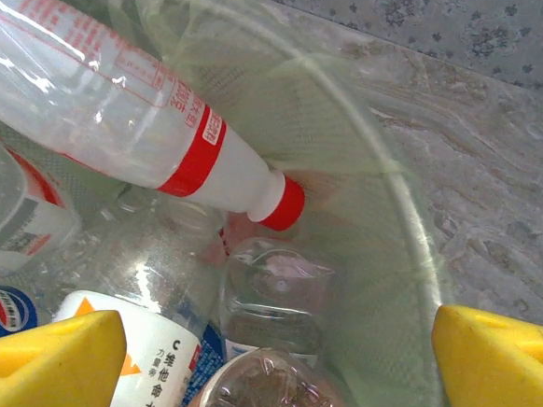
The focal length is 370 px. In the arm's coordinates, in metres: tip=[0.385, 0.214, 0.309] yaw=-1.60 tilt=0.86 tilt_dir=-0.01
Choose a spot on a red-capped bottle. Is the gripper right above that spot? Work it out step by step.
Red-capped bottle: pixel (116, 113)
Where the gripper would land: (286, 342)
Gap right in the image ≈ -0.060 m
Gap up in the image ≈ 0.075 m
Image right, in the arm's axes = (cos(yaw), sin(yaw)) = (cos(-1.60), sin(-1.60)) = (-0.029, -1.000)
Image up, in the arm's axes = (-sin(yaw), cos(yaw)) = (1.000, -0.029)
Move = gap right · image right + gap up · image up = -0.060 · (-0.029, -1.000) + 0.075 · (1.000, -0.029) = (0.077, 0.058) m
Goal = tip + move = (0.385, 0.214) + (0.077, 0.058) = (0.462, 0.272) m
Distance to move = √(0.077² + 0.058²) = 0.096 m
Lined up (within 0.02 m)? 0.096 ≥ 0.02, so no
